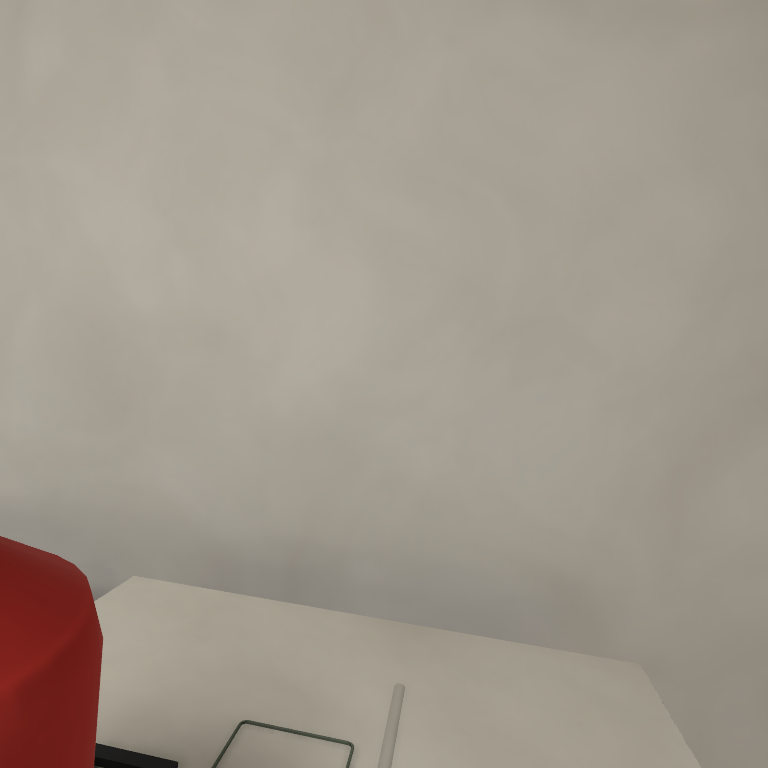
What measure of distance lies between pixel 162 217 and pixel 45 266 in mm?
281

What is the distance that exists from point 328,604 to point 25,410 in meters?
0.759

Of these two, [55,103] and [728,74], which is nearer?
[728,74]

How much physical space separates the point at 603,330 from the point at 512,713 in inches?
24.46

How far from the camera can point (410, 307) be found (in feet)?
3.181

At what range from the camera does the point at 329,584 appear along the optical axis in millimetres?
1014

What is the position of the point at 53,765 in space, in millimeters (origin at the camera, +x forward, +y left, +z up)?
(240, 154, -177)

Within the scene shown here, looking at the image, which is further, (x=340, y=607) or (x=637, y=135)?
(x=340, y=607)

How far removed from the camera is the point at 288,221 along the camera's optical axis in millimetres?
998

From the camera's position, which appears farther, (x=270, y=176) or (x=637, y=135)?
(x=270, y=176)

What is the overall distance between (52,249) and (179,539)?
2.156 feet

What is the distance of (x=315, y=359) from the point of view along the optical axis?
1.001 m

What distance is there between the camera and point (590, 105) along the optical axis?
0.909m

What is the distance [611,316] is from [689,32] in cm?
49.5

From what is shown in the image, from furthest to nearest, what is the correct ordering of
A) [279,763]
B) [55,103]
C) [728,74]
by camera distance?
[55,103]
[728,74]
[279,763]

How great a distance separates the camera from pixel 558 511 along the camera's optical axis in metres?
0.944

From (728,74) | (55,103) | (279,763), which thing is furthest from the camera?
(55,103)

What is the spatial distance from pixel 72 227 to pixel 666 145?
114.8 cm

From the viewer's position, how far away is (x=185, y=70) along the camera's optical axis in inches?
40.06

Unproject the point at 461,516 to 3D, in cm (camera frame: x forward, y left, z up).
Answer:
(97.0, -14.6, -24.9)

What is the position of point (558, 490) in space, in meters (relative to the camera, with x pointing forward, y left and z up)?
(0.942, -0.318, -0.194)

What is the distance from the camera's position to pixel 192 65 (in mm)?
1015

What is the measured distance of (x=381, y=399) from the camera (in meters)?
0.984
